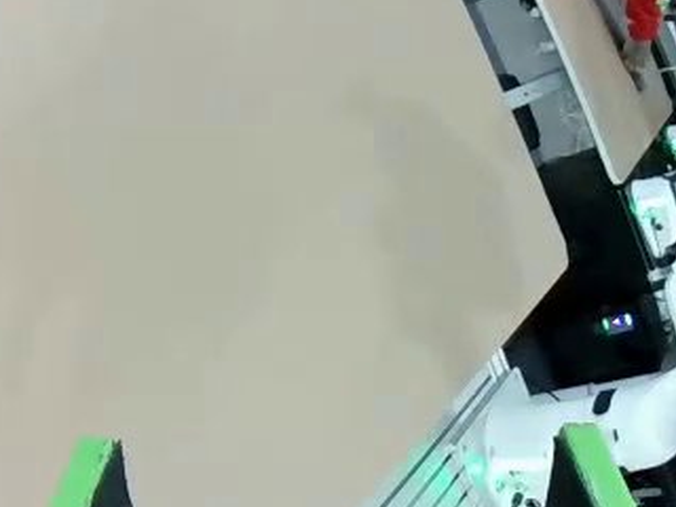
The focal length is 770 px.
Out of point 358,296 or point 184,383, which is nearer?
point 184,383

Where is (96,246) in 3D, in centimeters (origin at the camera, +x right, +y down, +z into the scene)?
(-15.7, -0.4, 48.1)

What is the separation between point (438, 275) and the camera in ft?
2.634

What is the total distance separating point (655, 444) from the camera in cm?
90.8

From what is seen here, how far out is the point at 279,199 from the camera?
63.7 centimetres

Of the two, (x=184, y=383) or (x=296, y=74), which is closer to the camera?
(x=184, y=383)

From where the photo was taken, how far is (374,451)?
64.3 cm

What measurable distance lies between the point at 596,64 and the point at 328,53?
146.7cm

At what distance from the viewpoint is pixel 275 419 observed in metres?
0.562

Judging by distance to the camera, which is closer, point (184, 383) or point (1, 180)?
point (1, 180)

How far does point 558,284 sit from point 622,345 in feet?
2.697

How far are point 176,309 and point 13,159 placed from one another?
15.2cm

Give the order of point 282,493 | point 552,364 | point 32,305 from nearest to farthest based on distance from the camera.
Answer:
point 32,305 < point 282,493 < point 552,364

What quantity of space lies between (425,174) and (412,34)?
200 mm

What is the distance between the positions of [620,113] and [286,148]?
1633 mm

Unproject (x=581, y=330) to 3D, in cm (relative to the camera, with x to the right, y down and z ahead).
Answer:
(96.1, 30.6, 291.1)

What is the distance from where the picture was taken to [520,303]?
94.0 cm

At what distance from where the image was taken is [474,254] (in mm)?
877

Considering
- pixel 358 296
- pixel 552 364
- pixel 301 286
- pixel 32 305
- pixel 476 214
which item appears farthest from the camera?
pixel 552 364

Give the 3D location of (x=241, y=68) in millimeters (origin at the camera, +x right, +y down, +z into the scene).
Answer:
(-83, -159, 645)

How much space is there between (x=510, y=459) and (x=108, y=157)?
2.349 ft

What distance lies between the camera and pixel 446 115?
928mm

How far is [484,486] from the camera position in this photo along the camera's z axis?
993mm
